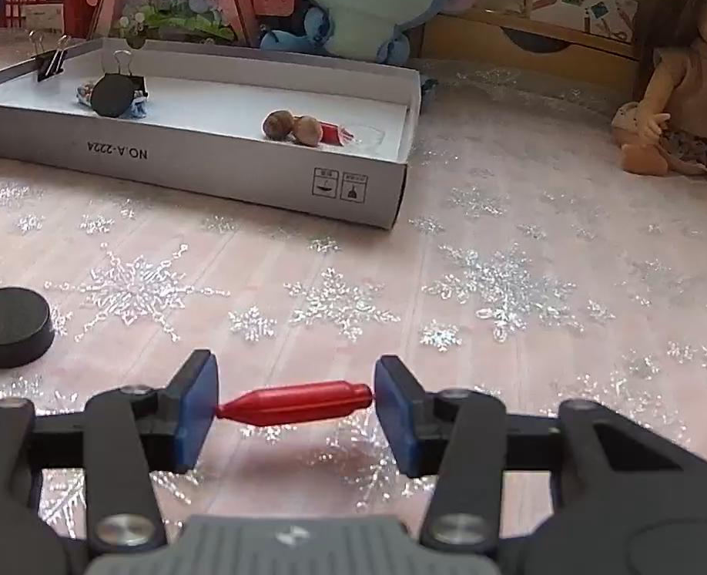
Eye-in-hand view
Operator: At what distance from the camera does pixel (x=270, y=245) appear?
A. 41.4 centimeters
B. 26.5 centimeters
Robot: B
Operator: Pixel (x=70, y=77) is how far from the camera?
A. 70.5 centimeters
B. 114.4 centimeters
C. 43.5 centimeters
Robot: C
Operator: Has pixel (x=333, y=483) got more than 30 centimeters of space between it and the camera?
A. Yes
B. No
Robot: B
